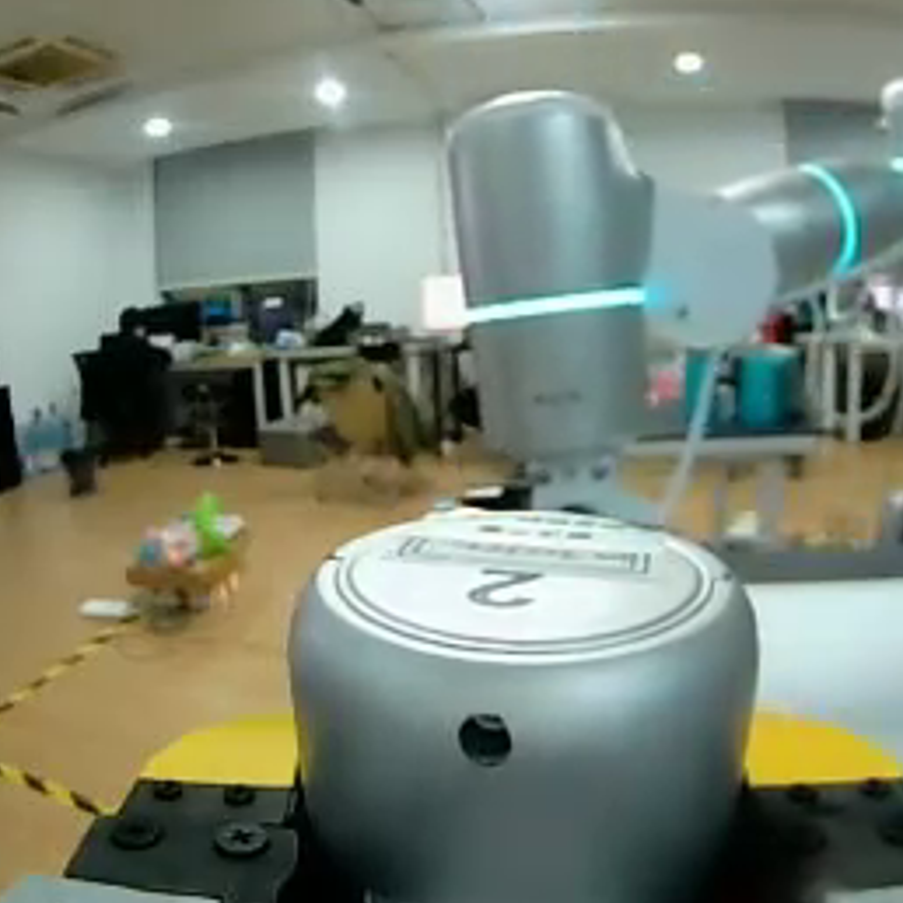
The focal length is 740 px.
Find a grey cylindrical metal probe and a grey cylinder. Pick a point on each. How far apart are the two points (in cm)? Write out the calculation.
Grey cylindrical metal probe: at (523, 687), depth ≈ 5.9 cm
Grey cylinder: at (554, 197), depth ≈ 36.0 cm
Offset in the image plane ≈ 12.4 cm
Depth offset = 36.0 - 5.9 = 30.1 cm
Straight-line distance = sqrt(offset in the image plane^2 + depth offset^2) = sqrt(12.4^2 + 30.1^2) = 32.6 cm
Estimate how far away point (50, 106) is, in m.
3.876
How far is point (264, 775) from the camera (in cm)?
7.7
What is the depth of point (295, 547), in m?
3.156
